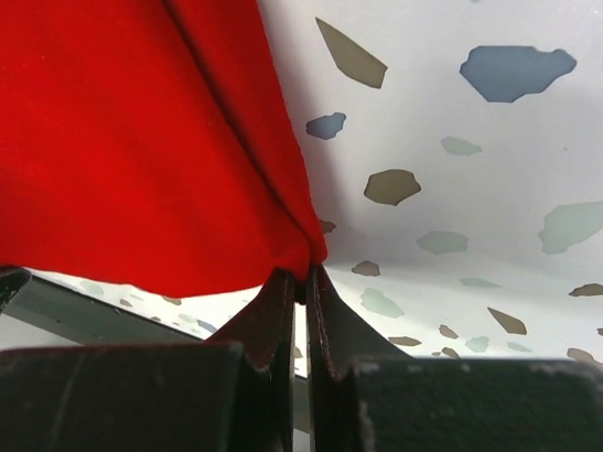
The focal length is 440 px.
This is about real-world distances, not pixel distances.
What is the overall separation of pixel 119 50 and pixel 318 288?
0.248 feet

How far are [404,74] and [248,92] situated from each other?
0.113 feet

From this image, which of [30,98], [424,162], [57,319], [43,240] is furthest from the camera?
[57,319]

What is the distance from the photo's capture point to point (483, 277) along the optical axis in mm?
131

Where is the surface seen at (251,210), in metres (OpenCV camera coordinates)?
(-0.014, -0.005, 0.123)

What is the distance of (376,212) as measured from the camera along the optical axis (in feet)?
0.407

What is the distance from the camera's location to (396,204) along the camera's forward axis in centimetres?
11.9

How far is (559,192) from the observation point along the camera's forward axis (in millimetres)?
98

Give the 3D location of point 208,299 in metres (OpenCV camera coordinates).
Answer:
(-0.046, 0.036, 0.216)

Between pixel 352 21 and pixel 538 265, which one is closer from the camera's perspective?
pixel 352 21

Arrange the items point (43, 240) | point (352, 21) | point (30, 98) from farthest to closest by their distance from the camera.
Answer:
point (43, 240), point (30, 98), point (352, 21)

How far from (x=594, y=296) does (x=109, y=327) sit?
0.953 ft

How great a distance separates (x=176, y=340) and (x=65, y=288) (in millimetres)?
81

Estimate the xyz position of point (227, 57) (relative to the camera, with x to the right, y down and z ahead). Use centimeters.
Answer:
(-1.6, -3.6, 9.3)

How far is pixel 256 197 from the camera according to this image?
121 millimetres

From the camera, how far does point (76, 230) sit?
7.05 inches

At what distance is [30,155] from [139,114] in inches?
2.32

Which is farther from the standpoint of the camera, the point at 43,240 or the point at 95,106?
the point at 43,240

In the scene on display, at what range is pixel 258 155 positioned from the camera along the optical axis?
0.111m

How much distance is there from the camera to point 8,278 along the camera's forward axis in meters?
0.227

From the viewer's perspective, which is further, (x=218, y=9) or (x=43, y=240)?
(x=43, y=240)

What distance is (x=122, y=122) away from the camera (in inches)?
4.69

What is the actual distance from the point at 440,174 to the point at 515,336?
0.080 m
